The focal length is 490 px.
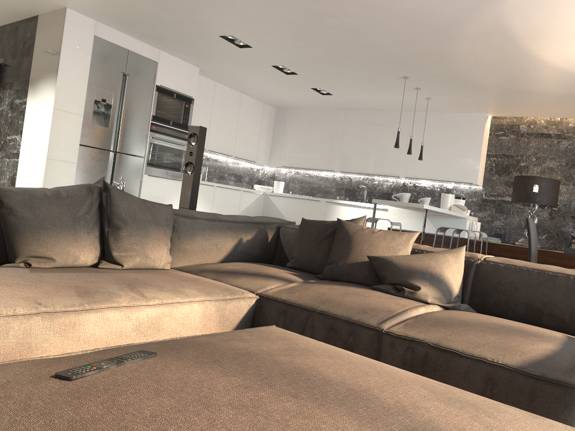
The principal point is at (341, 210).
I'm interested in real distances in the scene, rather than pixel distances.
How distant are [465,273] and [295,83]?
196 inches

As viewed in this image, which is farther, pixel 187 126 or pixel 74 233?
pixel 187 126

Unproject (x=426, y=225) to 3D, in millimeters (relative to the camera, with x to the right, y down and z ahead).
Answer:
(1203, 217, 7019)

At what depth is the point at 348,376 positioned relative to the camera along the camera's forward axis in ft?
3.56

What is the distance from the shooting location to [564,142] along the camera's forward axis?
693 centimetres

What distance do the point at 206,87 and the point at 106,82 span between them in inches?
74.0

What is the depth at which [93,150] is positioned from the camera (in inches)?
214

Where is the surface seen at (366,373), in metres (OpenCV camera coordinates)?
(0.06, 0.38, 1.14)

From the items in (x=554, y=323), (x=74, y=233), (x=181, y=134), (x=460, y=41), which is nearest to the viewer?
(x=74, y=233)

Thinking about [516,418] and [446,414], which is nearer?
[446,414]

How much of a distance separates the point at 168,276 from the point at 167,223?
0.41 meters

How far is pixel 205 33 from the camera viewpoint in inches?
206

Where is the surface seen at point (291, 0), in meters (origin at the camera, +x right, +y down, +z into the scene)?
(-0.42, -1.75, 4.12)

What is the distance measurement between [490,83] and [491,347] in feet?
15.0

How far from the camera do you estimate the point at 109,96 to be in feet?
18.1

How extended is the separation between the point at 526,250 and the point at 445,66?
267cm

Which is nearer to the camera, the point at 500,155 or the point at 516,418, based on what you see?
the point at 516,418

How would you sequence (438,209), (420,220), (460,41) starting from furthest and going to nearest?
(420,220)
(438,209)
(460,41)

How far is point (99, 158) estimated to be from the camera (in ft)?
18.0

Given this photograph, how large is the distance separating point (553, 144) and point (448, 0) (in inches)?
156

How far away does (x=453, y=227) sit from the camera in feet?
22.5

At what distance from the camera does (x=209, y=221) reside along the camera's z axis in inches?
113

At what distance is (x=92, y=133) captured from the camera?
5.39 m
